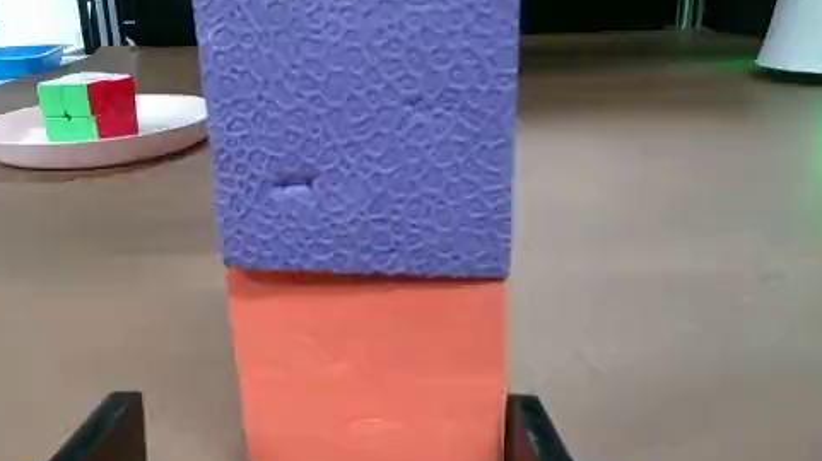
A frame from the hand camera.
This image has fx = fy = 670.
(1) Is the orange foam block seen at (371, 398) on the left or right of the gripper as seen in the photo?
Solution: Right, as far as I can tell.
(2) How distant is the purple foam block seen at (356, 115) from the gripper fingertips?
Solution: It's 0.07 m.
